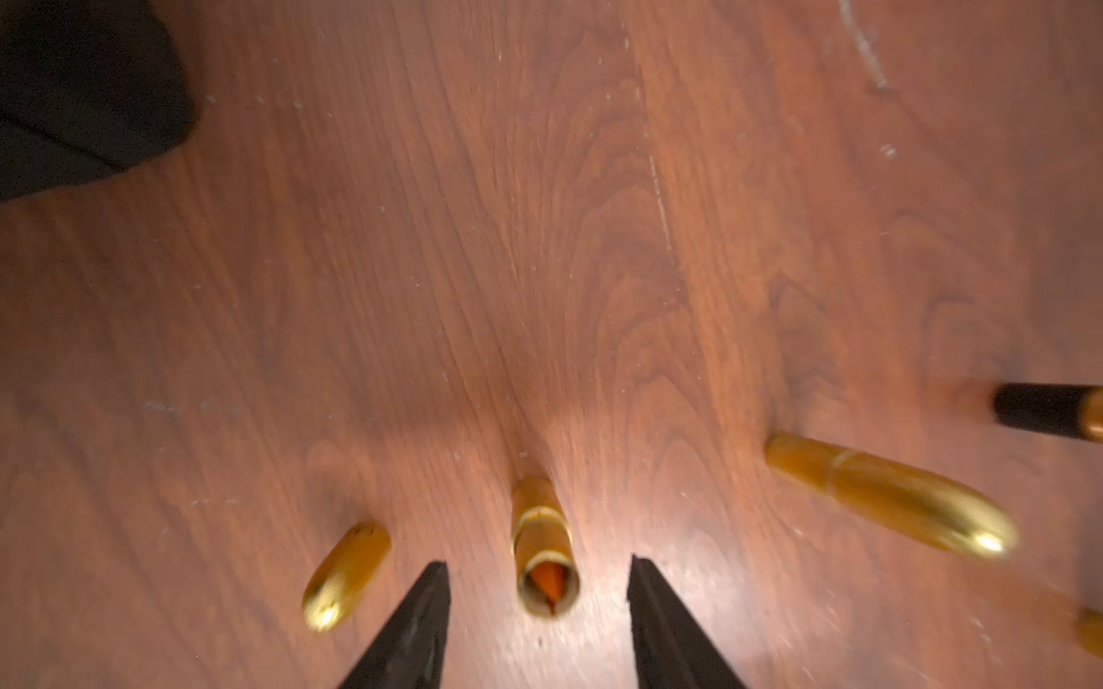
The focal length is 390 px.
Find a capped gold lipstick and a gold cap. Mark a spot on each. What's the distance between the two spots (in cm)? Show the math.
Capped gold lipstick: pixel (890, 502), depth ≈ 11.7 cm
Gold cap: pixel (347, 576), depth ≈ 12.6 cm
Offset in the image plane ≈ 17.1 cm
Depth offset = 12.6 − 11.7 = 0.9 cm
Distance = √(offset in the image plane² + depth offset²) = √(17.1² + 0.9²) = 17.1 cm
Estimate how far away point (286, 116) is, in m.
0.152
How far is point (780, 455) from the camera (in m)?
0.158
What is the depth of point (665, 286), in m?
0.163
